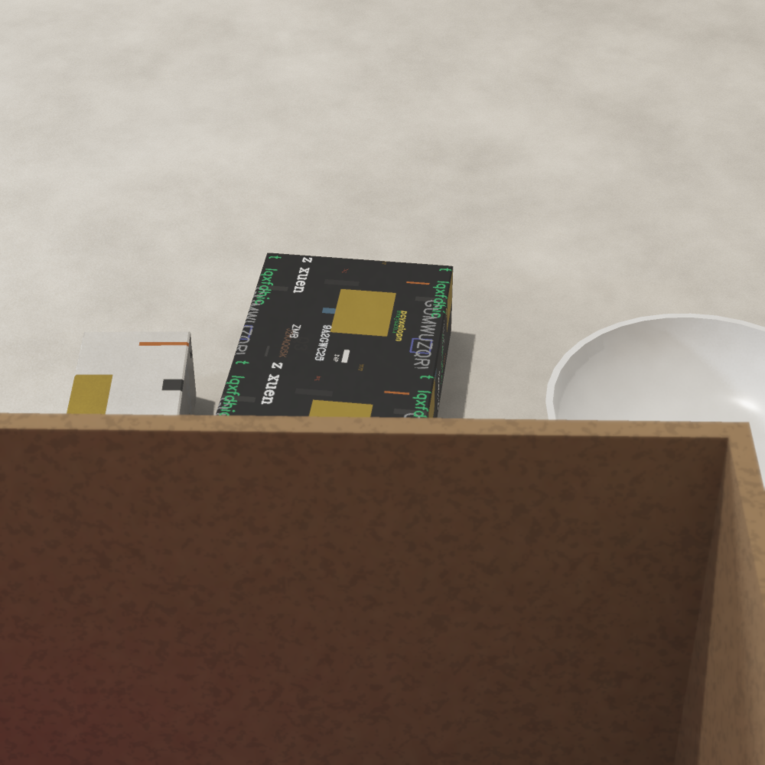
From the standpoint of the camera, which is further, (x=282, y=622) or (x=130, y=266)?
(x=130, y=266)

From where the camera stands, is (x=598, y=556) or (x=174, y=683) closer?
(x=598, y=556)

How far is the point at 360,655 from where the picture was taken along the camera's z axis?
46.1cm

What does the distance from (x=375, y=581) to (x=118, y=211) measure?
48.6 centimetres

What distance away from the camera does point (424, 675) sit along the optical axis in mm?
466

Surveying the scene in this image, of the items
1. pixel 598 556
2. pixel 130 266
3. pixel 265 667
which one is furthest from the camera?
pixel 130 266

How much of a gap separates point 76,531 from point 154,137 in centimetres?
54.3

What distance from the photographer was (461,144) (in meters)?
0.939

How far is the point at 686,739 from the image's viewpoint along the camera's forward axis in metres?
0.465

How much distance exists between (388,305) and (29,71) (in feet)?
1.176

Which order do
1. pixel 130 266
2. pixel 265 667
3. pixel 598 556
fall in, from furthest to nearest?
pixel 130 266, pixel 265 667, pixel 598 556

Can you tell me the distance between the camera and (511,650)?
18.05 inches

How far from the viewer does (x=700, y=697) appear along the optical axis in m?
0.444

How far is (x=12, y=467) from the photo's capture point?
0.421m

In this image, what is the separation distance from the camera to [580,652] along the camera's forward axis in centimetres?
45.8

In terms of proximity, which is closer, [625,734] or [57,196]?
[625,734]

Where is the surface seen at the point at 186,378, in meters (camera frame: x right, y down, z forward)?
(-0.084, -0.002, 0.728)

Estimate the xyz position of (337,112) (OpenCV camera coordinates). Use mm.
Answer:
(-26, -154, 967)

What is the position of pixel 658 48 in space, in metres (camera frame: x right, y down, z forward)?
(0.167, -0.202, 1.026)

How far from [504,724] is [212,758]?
3.36 inches

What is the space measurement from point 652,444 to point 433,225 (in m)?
0.477

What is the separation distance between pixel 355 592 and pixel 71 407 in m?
0.289

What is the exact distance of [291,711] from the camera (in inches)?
18.75
